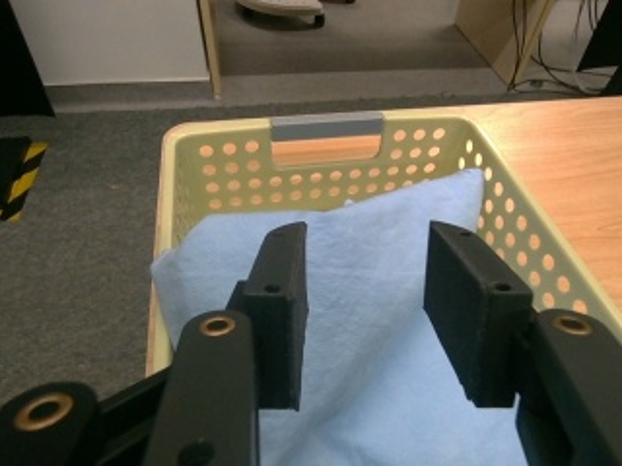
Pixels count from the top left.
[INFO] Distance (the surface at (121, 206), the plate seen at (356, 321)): Plate not visible
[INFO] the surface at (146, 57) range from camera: 138cm
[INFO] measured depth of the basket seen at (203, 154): 28cm
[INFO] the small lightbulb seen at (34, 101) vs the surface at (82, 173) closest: No small lightbulb visible
